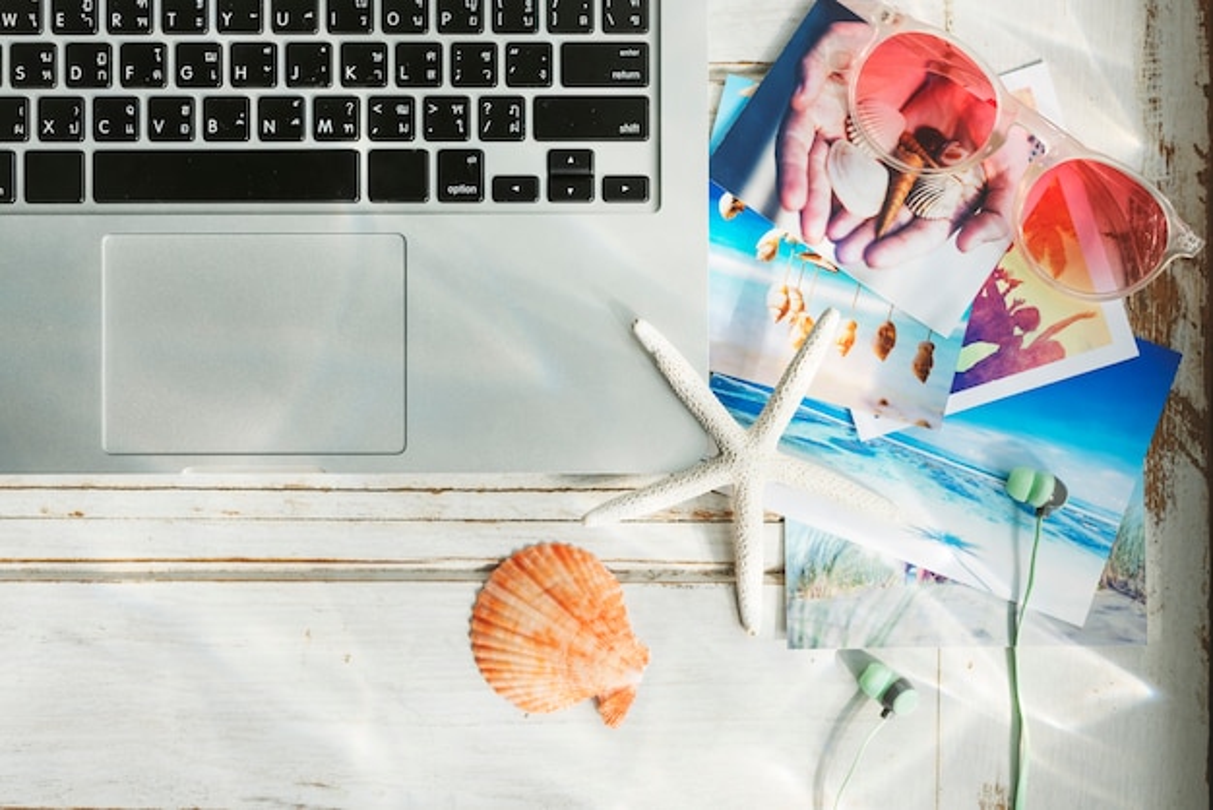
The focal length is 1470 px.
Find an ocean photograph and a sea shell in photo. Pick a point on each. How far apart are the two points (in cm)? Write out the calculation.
Ocean photograph: pixel (975, 477), depth ≈ 54.1 cm
Sea shell in photo: pixel (557, 632), depth ≈ 54.0 cm
Difference across the image ≈ 16.5 cm
Depth difference = 54.1 - 54.0 = 0.1 cm
Distance = √(difference across the image² + depth difference²) = √(16.5² + 0.1²) = 16.5 cm
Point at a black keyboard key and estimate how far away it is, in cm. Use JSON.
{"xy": [225, 175], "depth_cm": 47.7}
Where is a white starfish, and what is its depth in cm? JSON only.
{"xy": [743, 456], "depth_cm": 51.1}
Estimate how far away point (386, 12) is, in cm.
47.6
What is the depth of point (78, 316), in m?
0.48
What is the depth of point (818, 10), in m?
0.53
